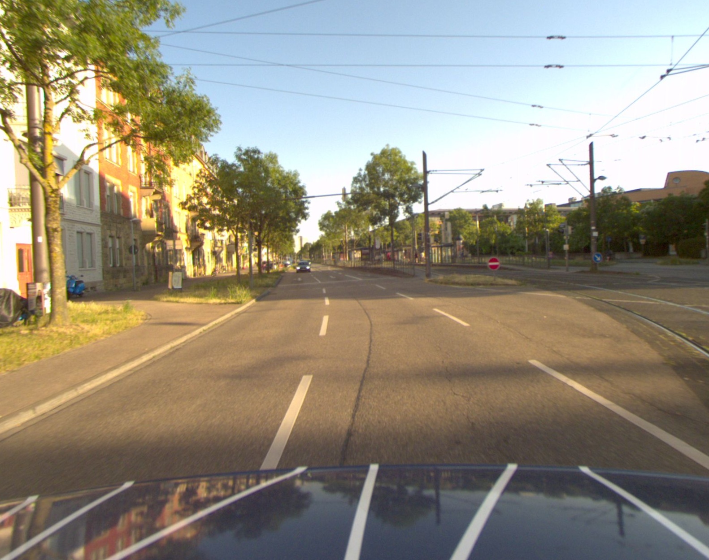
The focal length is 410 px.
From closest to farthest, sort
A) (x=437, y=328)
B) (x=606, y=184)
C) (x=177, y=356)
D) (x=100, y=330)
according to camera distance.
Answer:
(x=177, y=356), (x=437, y=328), (x=100, y=330), (x=606, y=184)

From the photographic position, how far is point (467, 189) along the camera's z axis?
2740 centimetres

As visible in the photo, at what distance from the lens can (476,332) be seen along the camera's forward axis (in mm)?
8177

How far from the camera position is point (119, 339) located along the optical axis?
962 centimetres

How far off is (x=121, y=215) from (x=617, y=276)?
101ft

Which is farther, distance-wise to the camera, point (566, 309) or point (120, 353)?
point (566, 309)

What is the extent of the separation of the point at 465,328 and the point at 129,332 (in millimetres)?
8086

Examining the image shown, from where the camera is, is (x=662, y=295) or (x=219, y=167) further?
(x=219, y=167)

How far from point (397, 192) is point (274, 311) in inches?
883

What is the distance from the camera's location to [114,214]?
89.8ft

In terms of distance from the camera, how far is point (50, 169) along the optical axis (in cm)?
920

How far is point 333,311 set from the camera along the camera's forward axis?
43.6 feet

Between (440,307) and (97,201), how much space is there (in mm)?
23208

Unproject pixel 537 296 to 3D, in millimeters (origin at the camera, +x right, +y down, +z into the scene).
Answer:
(6071, 536, 13176)

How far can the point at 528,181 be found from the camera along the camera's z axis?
2524 cm

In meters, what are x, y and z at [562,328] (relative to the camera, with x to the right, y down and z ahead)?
(4.14, 0.96, 7.96)

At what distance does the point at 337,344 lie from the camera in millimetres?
8252

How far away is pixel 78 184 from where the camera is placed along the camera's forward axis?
2344 centimetres

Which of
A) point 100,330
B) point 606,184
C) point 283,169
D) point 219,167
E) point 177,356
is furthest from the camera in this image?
point 606,184

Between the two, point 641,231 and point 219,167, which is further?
point 641,231

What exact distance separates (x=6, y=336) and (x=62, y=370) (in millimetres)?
4834

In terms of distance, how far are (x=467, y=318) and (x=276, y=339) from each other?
4.62 metres

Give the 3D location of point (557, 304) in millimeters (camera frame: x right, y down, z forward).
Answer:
(5710, 675, 11218)
